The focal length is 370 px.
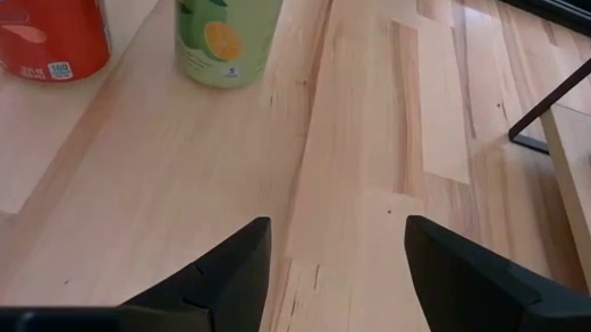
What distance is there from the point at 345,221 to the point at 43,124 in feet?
0.626

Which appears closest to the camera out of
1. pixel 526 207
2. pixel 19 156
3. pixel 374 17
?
pixel 19 156

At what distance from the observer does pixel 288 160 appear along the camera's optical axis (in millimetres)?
250

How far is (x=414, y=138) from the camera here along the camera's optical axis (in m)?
0.293

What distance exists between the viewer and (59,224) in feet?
0.631

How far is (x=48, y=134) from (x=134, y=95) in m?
0.055

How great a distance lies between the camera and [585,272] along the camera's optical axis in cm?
22.2

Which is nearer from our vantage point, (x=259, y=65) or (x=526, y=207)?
(x=259, y=65)

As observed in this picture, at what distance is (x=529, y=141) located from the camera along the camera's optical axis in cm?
32.5

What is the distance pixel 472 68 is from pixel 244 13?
262mm

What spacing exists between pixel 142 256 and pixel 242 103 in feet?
0.405

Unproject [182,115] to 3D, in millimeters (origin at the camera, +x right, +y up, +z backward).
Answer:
(-75, 34, -246)

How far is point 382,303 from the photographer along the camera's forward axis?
0.216m

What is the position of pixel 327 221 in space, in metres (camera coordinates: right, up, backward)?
(0.021, -0.035, -0.234)

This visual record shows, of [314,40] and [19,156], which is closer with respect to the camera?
[19,156]

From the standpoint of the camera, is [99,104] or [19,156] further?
[99,104]

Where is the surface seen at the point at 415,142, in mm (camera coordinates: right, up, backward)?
(97, 19, -291)

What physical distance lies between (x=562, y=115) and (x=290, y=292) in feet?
0.846

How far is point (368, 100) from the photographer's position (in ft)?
0.987

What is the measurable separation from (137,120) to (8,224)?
0.288ft

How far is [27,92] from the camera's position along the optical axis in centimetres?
22.6

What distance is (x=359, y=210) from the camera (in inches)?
9.61

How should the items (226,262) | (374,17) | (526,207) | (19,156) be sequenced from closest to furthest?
(226,262), (19,156), (526,207), (374,17)
